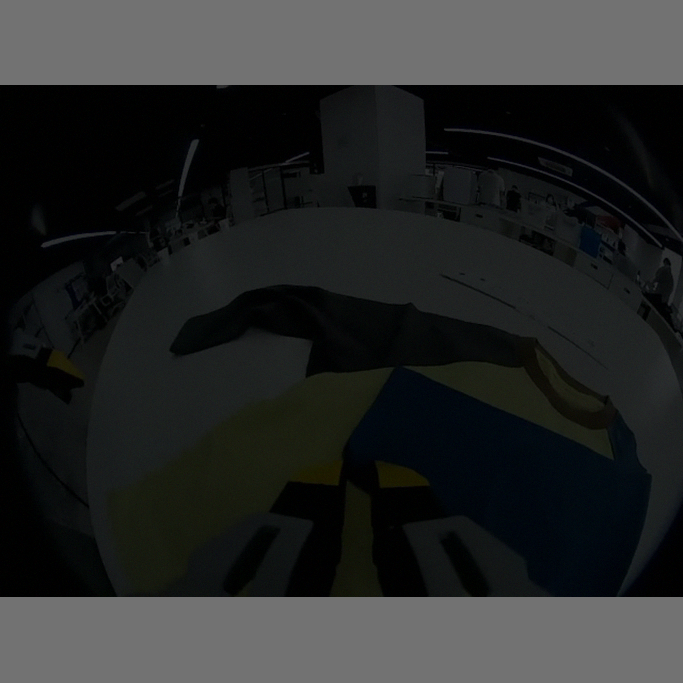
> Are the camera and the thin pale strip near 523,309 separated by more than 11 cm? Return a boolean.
true
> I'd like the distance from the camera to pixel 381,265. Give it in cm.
34.1 cm
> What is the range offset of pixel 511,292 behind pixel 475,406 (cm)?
13.2 cm
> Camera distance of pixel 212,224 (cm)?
370.1 cm
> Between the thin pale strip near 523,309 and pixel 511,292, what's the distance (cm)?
4.9 cm
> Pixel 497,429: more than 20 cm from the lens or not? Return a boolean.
false
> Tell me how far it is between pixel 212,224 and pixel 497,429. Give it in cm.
574.7 cm
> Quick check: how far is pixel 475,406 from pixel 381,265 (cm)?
27.6 cm
